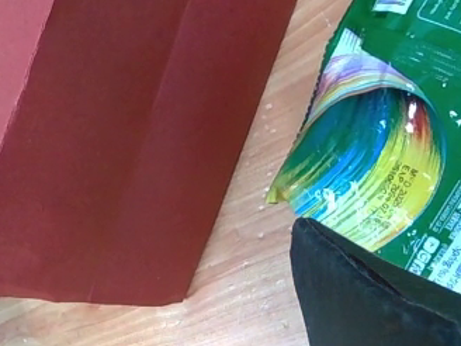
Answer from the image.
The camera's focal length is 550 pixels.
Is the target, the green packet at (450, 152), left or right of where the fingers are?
right

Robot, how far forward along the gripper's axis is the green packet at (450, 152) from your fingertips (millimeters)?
27

